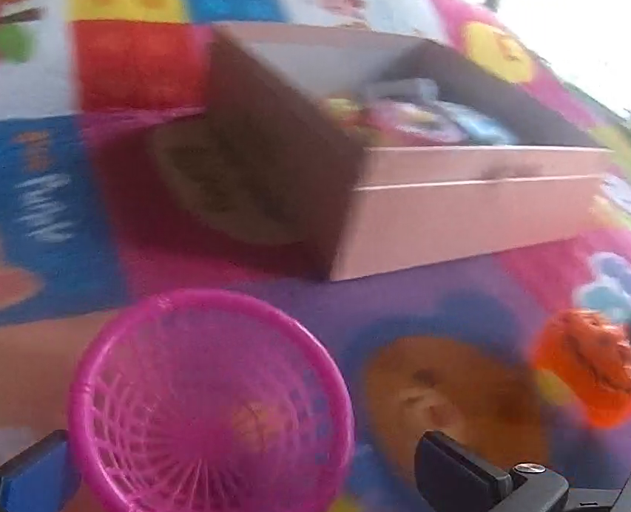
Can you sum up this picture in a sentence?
A robot gripper's view shows a round bright pink mesh item, an open pale pink box and an orange object on a colourful cartoon-patterned surface.
What's the z-distance of the open pink box at pixel (458, 199) from the camera? Use metres. Just the number.
0.261
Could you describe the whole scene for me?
A brightly patterned surface with cartoon designs fills most of the view. An open pale pink box with some colourful items inside stands towards the back, with a round magenta mesh item in front and an orange object off to the right. Dark gripper parts show along the bottom edge.
am i right that the point at (379, 504) is further from camera than the orange toy at pixel (588, 366)
nope
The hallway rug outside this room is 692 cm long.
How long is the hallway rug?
The hallway rug is 692 cm long.
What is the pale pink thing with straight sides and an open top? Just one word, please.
Box
